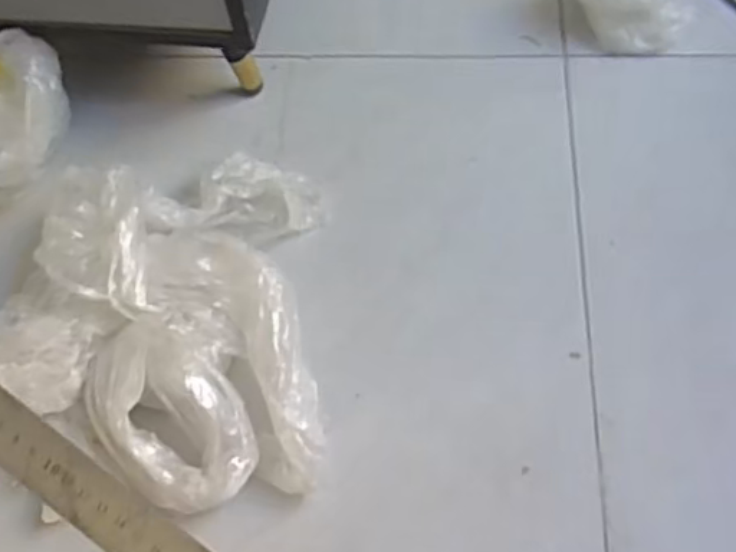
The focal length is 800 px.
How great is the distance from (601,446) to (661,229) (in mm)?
219

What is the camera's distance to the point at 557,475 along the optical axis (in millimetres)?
600

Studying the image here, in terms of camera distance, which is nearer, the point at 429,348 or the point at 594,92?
the point at 429,348

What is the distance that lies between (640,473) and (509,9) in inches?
20.32

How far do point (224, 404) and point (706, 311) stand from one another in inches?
16.05

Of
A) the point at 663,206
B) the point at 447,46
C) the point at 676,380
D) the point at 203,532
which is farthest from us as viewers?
the point at 447,46

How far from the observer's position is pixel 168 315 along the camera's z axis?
1.952 ft

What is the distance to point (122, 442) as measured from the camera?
0.574 m

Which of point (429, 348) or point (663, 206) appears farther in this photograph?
point (663, 206)

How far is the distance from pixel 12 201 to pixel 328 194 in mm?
294

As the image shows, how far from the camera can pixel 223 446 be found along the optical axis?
22.77 inches

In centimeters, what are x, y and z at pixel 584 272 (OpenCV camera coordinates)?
(18.7, -0.3, 69.2)

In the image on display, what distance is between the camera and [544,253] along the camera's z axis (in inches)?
27.43

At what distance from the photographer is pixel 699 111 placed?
2.559 ft

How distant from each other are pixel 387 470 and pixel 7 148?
1.399 feet

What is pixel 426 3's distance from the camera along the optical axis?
35.01 inches

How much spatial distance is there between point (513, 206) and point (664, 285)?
0.147 m

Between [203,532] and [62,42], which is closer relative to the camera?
[203,532]

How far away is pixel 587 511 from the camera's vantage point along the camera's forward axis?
587 mm

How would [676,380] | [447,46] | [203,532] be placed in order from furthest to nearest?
1. [447,46]
2. [676,380]
3. [203,532]

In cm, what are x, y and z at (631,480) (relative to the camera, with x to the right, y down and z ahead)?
(19.7, 15.3, 59.9)

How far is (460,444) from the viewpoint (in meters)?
0.617

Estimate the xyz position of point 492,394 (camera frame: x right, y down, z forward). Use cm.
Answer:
(9.9, 9.4, 63.5)
